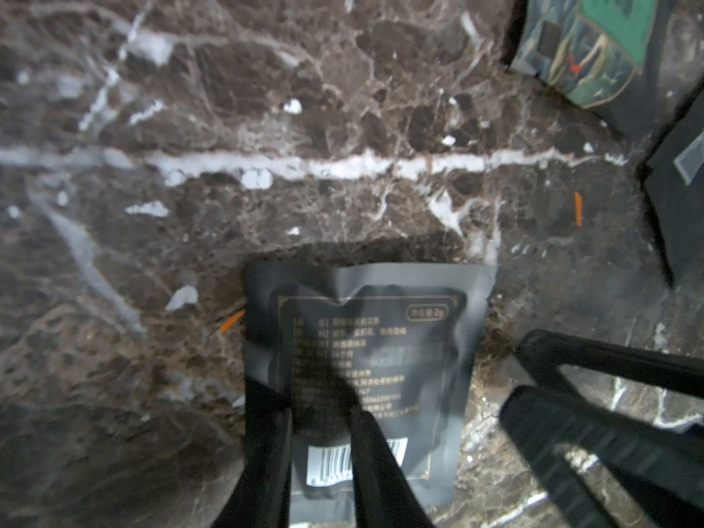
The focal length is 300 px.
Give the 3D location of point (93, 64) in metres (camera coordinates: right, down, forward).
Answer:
(-0.056, -0.041, 0.058)

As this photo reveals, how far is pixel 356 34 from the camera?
82 millimetres

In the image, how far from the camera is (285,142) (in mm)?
79

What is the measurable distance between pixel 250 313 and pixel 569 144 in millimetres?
141

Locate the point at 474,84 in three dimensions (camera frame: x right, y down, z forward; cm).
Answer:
(4.1, -5.7, 10.4)

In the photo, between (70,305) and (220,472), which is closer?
(70,305)

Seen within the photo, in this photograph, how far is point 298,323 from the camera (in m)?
0.088

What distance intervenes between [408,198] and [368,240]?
19 mm

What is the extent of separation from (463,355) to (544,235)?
0.197 feet

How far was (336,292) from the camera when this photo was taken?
9.2cm

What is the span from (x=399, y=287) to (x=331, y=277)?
0.026m

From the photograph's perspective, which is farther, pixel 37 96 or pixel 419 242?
pixel 419 242

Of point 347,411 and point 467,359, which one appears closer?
point 347,411

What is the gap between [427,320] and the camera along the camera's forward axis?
0.112m

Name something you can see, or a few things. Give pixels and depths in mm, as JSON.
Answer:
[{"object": "black tea bag", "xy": [368, 319], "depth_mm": 98}]

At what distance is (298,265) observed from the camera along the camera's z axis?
8.5cm

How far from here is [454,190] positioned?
0.109 metres

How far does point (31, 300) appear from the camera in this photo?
6.0 centimetres
